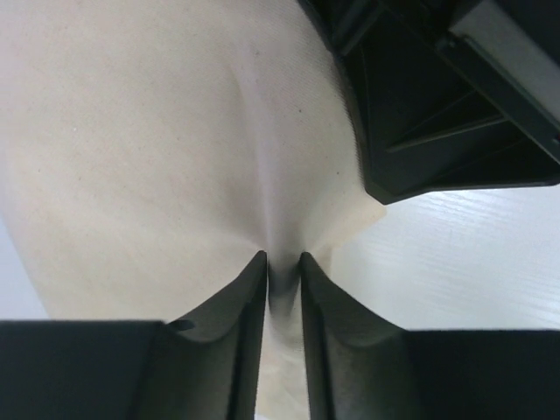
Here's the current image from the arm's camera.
> Can you tell how far point (224, 193) is from the camera, in millimeters?
Approx. 195 millimetres
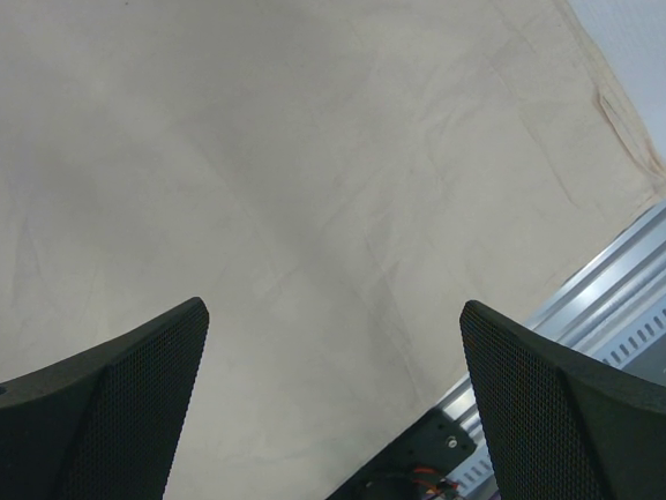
> Can you tell how far point (433, 377) is from the camera, in millimeters?
Approx. 422 millimetres
